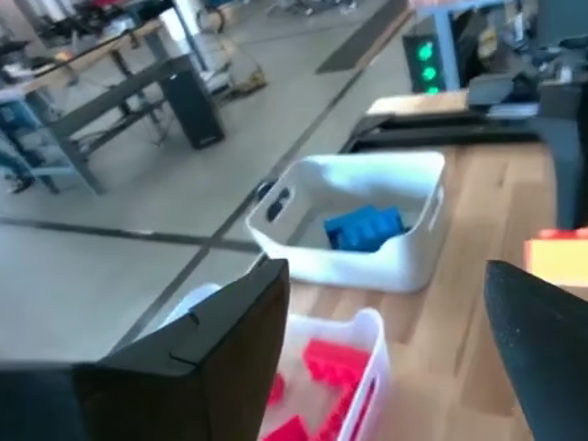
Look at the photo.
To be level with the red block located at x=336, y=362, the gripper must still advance 184 millimetres.
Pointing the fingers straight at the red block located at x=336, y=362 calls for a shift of 26 millimetres to the left and 179 millimetres down.
